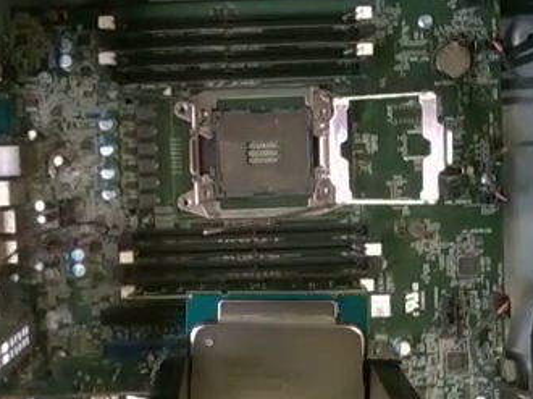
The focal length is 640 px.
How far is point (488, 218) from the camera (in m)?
0.385
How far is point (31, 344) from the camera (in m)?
0.382
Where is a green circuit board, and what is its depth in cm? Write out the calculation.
Location: (110, 159)
Opposite edges: (27, 222), (501, 209)
Size in pixels = sqrt((501 - 27)**2 + (222 - 209)**2) = 474 px
Real size ~ 28.4 cm
Distance from the camera = focal length * real size / size in pixels = 640 * 28.4 / 474 = 38.3 cm
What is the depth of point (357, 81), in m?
0.380
